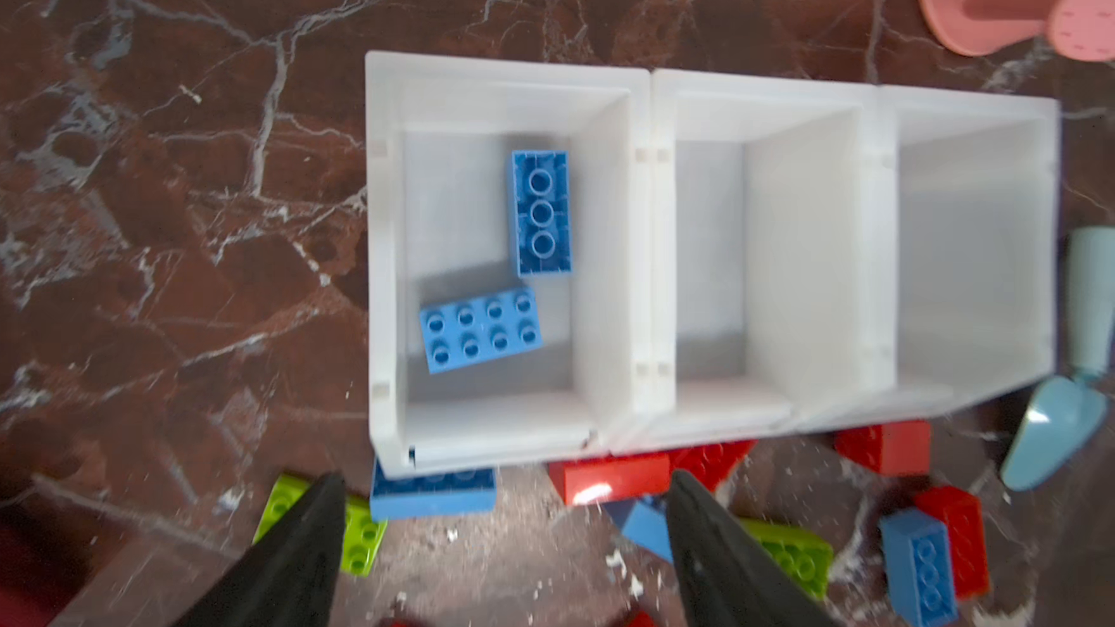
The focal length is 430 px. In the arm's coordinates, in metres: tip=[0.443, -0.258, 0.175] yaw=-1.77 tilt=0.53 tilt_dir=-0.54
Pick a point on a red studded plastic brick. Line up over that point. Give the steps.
Red studded plastic brick: at (948, 503)
Where the gripper would land: (453, 365)
Error right in the image ≈ 0.347 m
Error up in the image ≈ -0.108 m
Image right, in the arm's axes = (cos(yaw), sin(yaw)) = (cos(-1.77), sin(-1.77)) = (-0.198, -0.980)
Image up, in the arm's axes = (-sin(yaw), cos(yaw)) = (0.980, -0.198)
Move = error right × image right + error up × image up = 0.347 × (-0.198, -0.980) + (-0.108) × (0.980, -0.198) = (-0.175, -0.319) m
Target = tip + move = (0.443, -0.258) + (-0.175, -0.319) = (0.268, -0.577) m
Distance to move = √((-0.175)² + (-0.319)²) = 0.364 m
Lined up to begin with (within 0.02 m)? 0.364 ≥ 0.02, so no
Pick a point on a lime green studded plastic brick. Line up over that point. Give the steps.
Lime green studded plastic brick: at (365, 532)
Where the gripper would land: (453, 365)
Error right in the image ≈ -0.047 m
Error up in the image ≈ -0.087 m
Image right, in the arm's axes = (cos(yaw), sin(yaw)) = (cos(-1.77), sin(-1.77)) = (-0.198, -0.980)
Image up, in the arm's axes = (-sin(yaw), cos(yaw)) = (0.980, -0.198)
Move = error right × image right + error up × image up = -0.047 × (-0.198, -0.980) + (-0.087) × (0.980, -0.198) = (-0.076, 0.063) m
Target = tip + move = (0.443, -0.258) + (-0.076, 0.063) = (0.367, -0.195) m
Distance to move = √((-0.076)² + 0.063²) = 0.099 m
Lined up to begin with (within 0.02 m)? 0.099 ≥ 0.02, so no
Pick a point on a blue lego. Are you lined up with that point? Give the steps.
Blue lego: at (919, 574)
Where the gripper would land: (453, 365)
Error right in the image ≈ 0.322 m
Error up in the image ≈ -0.152 m
Image right, in the arm's axes = (cos(yaw), sin(yaw)) = (cos(-1.77), sin(-1.77)) = (-0.198, -0.980)
Image up, in the arm's axes = (-sin(yaw), cos(yaw)) = (0.980, -0.198)
Move = error right × image right + error up × image up = 0.322 × (-0.198, -0.980) + (-0.152) × (0.980, -0.198) = (-0.213, -0.285) m
Target = tip + move = (0.443, -0.258) + (-0.213, -0.285) = (0.230, -0.543) m
Distance to move = √((-0.213)² + (-0.285)²) = 0.356 m
Lined up (within 0.02 m)? 0.356 ≥ 0.02, so no
